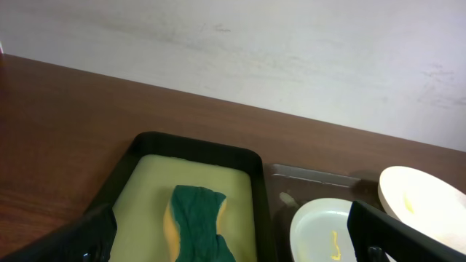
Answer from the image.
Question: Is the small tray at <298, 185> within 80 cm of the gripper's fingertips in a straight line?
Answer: Yes

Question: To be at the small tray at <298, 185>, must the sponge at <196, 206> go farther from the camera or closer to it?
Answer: farther

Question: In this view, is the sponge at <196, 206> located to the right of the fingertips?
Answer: No

